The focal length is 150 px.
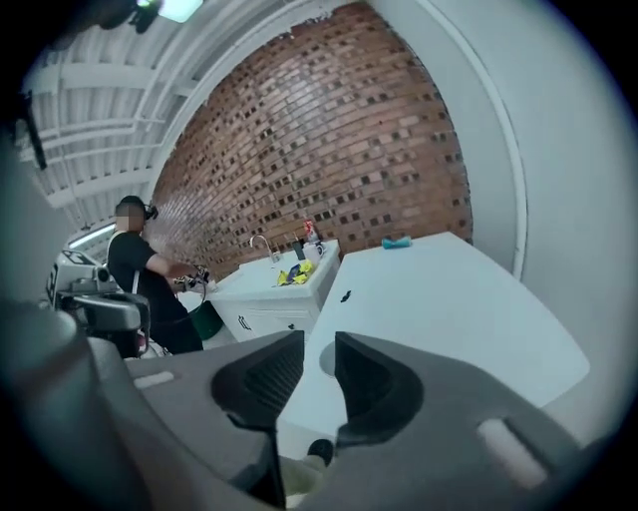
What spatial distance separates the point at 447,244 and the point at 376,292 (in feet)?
1.396

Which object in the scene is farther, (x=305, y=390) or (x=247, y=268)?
(x=247, y=268)

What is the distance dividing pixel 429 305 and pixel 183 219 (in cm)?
237.6

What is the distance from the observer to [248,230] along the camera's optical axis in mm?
1160

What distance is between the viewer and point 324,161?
2.548 ft

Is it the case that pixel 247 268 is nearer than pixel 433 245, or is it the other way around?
pixel 433 245

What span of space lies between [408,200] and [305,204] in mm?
601

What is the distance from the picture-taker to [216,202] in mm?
1169

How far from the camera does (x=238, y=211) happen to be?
3.676 ft

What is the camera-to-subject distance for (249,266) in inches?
47.00

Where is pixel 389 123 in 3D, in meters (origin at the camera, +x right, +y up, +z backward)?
(0.353, 0.676, -0.583)

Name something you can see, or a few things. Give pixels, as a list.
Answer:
- cup [326,358]

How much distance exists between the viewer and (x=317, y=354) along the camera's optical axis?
0.314m

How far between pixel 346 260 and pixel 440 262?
428mm

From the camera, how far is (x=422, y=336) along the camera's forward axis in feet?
0.848

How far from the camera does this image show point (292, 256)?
3.457 feet

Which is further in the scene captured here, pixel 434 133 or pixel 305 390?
pixel 434 133

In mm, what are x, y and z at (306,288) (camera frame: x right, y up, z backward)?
(-52, -127, -564)
